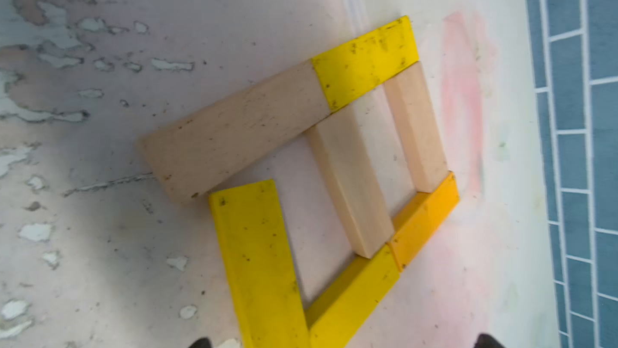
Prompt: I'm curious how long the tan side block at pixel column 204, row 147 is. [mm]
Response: 88 mm

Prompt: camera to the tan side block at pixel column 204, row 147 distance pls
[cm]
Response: 12.7 cm

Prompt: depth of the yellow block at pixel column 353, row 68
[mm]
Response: 174 mm

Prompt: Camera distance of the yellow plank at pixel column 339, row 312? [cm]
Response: 17.7 cm

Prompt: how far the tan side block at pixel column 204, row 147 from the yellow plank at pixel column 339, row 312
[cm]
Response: 11.8 cm

